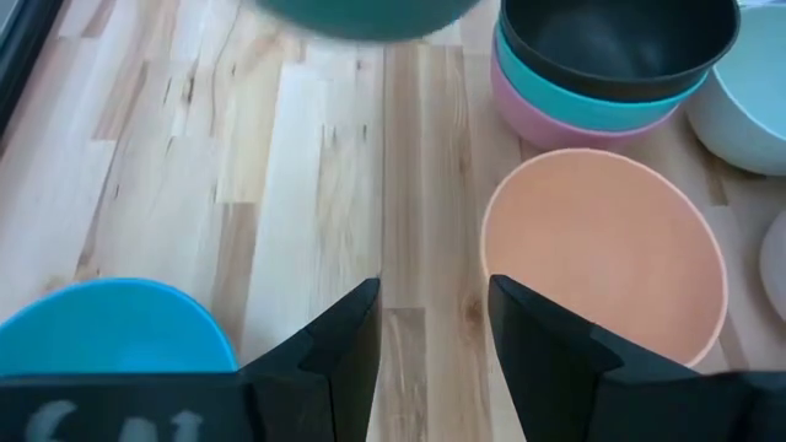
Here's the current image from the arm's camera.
Of two statements, 'the black bowl at column 626, row 50 is left of the centre' and 'the black bowl at column 626, row 50 is right of the centre', which is false, the first or the second?
[A] the first [B] the second
[A] the first
Say the black bowl at column 626, row 50 is blown rightward. Does it drift toward the edge or the middle of the image?
[A] the middle [B] the edge
[B] the edge
If a marble started at the pink bowl at column 547, row 133 and rolled straight toward the right edge of the photo, would it cross the photo's centre line?
[A] no [B] yes
[A] no
If the orange bowl at column 596, row 233 were pushed to the left in the image, would it end up nearer the photo's centre?
[A] no [B] yes
[B] yes
